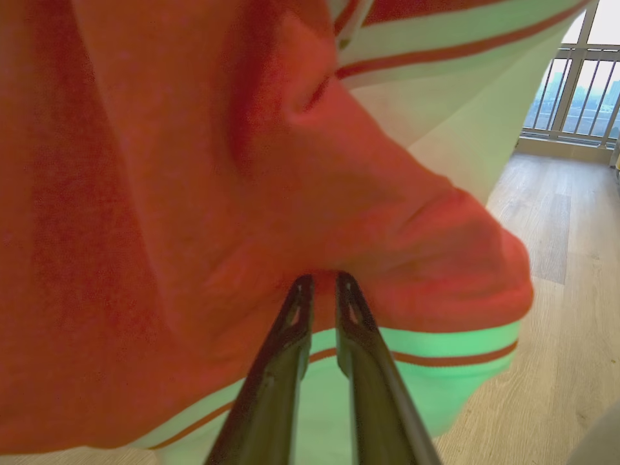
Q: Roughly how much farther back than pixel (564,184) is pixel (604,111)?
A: 0.63 m, approximately.
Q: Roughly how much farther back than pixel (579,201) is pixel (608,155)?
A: 0.84 m, approximately.
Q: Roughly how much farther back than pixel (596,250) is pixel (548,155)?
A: 1.67 m, approximately.
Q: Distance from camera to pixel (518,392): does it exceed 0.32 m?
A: Yes
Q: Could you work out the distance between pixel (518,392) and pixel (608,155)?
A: Around 3.12 m, point to point.
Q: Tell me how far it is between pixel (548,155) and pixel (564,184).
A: About 1.04 m apart.
